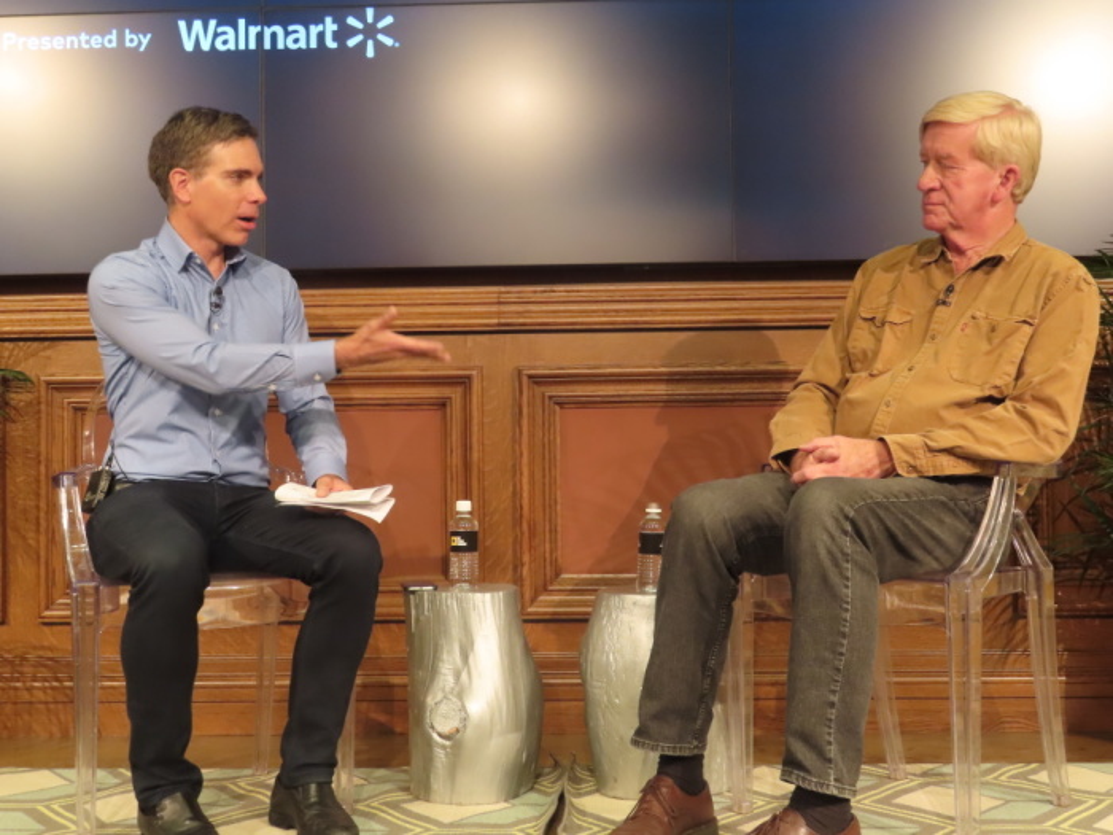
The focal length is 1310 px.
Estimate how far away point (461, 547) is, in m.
2.92
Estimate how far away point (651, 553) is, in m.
2.93
